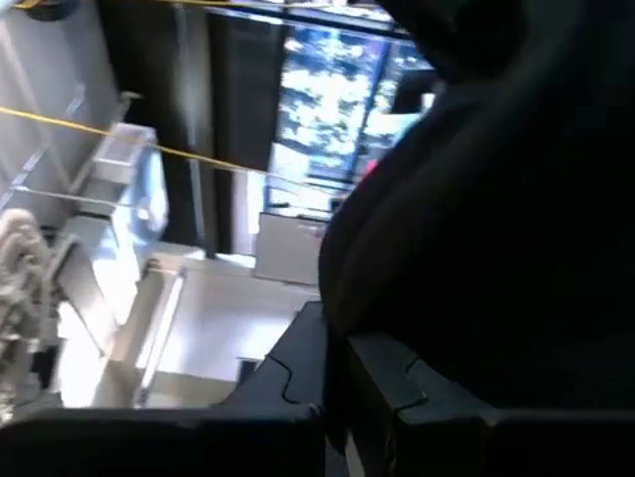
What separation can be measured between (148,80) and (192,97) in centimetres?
39.5

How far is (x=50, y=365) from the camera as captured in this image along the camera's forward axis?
2.734 meters

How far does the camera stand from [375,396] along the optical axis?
65 mm

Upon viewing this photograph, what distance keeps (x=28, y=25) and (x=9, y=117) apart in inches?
22.98

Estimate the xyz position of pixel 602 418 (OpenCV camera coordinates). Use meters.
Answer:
(0.023, 0.014, 0.035)

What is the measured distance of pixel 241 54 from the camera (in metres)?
3.343

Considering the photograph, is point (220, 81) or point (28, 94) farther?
point (220, 81)

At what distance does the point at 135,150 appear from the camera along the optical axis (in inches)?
139.25

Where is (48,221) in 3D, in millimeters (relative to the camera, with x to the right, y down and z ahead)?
(-2016, -124, 3066)

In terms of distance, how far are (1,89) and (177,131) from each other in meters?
1.519

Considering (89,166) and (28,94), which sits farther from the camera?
(89,166)

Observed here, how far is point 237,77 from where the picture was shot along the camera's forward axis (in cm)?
347.6

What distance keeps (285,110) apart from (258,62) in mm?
442

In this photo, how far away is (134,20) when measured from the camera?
10.564ft

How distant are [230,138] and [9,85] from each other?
5.746 feet

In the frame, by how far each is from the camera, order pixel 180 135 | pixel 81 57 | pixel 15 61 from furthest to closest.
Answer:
pixel 180 135, pixel 81 57, pixel 15 61

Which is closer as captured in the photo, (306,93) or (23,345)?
(23,345)

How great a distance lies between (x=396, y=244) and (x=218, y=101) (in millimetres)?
3830

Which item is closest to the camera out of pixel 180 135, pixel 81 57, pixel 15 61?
pixel 15 61

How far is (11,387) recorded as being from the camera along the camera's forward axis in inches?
108.16

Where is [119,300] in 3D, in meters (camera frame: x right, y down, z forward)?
(-1.739, 0.540, 3.638)

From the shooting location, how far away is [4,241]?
2434 mm

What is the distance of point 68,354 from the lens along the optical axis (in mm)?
2843
